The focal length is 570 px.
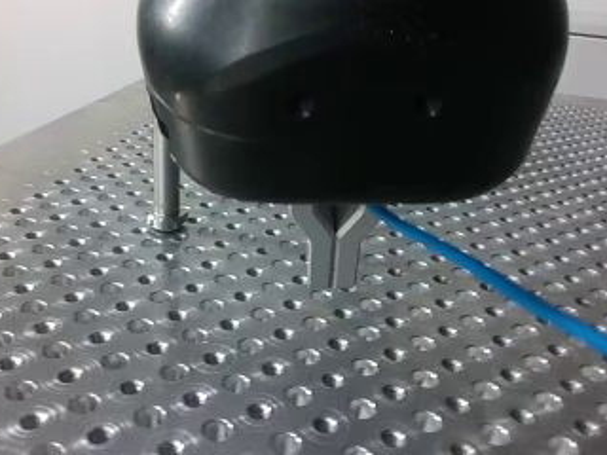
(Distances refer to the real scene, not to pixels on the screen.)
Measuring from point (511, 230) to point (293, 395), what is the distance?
18.2cm

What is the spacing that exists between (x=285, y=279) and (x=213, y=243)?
0.142 ft

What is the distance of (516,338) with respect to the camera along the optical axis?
221mm

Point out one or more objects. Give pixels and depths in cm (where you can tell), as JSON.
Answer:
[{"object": "blue cable", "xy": [533, 306]}, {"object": "upright post", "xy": [167, 184], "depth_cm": 26.2}, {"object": "perforated table", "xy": [73, 380], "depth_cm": 17.5}]

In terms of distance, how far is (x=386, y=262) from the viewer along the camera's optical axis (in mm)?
265

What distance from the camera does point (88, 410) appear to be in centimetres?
16.4

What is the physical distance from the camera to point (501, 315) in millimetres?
234

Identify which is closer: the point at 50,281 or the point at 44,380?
the point at 44,380

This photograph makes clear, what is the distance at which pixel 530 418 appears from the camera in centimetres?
18.3

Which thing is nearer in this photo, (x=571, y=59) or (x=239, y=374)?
(x=239, y=374)

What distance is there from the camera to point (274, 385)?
0.182 m

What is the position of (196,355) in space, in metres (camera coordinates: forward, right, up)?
(0.191, -0.036, -0.043)

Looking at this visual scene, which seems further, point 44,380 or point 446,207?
point 446,207

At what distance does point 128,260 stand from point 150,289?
25mm

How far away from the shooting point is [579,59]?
107.0cm

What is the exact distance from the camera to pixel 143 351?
190 mm

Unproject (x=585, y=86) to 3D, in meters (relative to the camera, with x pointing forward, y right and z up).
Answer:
(1.087, 0.518, 0.260)

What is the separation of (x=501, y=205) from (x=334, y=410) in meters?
0.212
